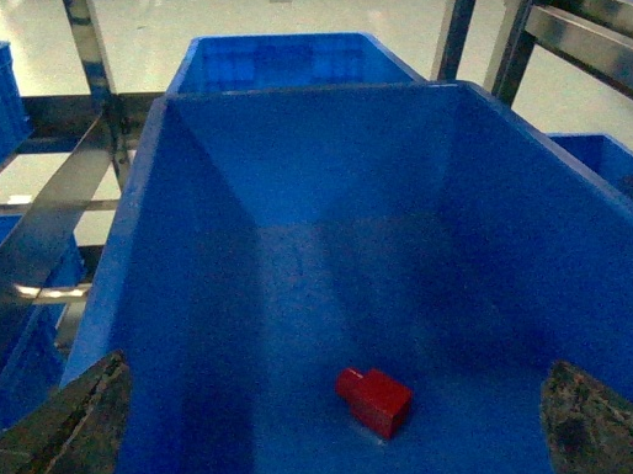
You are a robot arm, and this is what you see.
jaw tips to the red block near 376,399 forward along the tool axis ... 19.5cm.
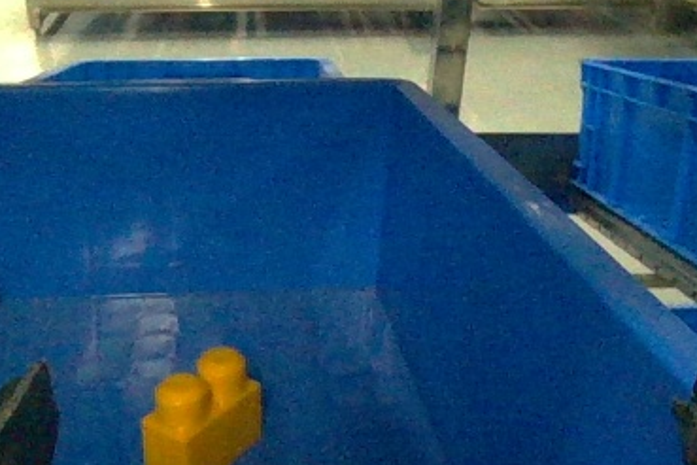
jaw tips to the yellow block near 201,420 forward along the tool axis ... 21.1cm.
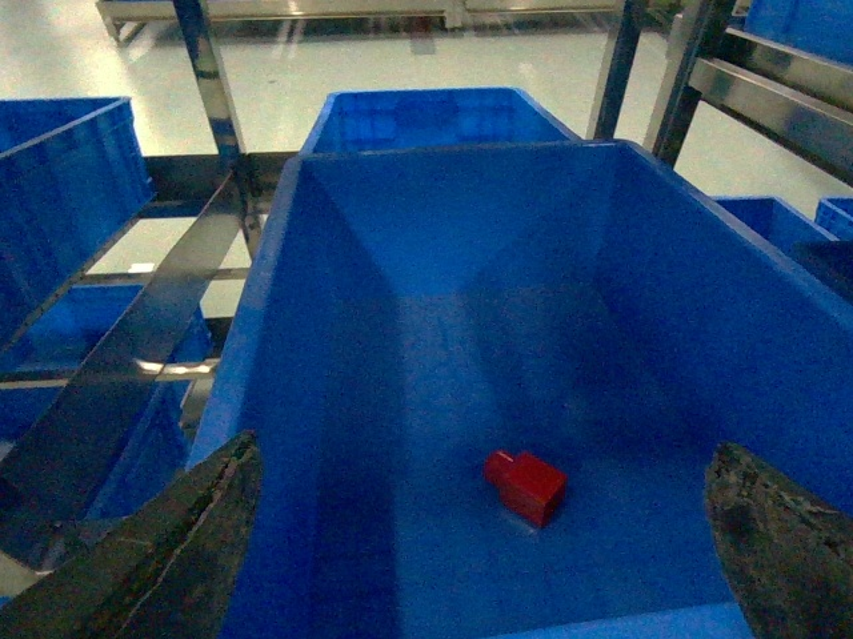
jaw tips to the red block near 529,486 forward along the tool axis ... 19.2cm.
